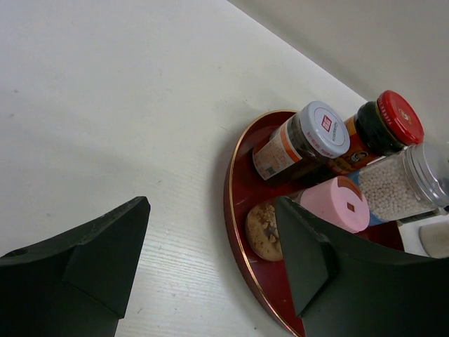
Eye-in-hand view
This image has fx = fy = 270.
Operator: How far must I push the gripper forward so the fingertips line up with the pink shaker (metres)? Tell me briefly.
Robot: Around 0.033 metres to go.
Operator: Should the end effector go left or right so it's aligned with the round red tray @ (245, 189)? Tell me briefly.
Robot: Right, no doubt.
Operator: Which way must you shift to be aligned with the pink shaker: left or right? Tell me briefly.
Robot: Going by the photo, right.
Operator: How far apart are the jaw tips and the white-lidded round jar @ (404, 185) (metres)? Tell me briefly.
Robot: It measures 0.183 metres.
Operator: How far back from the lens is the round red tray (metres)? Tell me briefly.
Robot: Around 0.310 metres.
